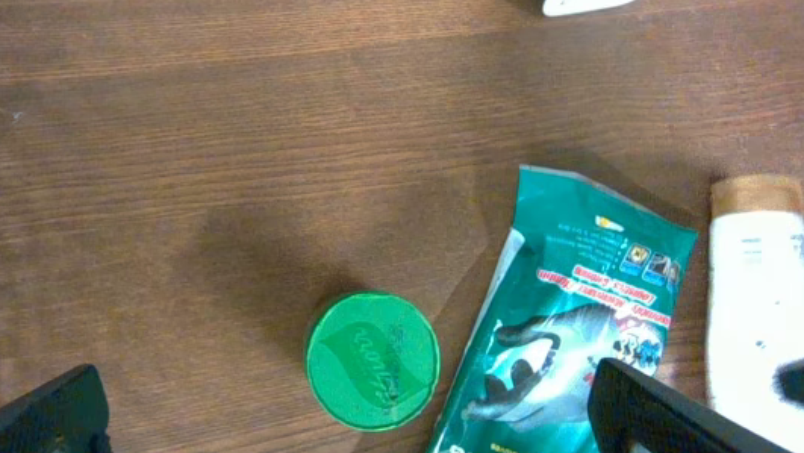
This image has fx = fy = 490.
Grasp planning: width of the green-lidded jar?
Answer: 6.5 cm
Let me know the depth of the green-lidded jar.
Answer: 24.4 cm
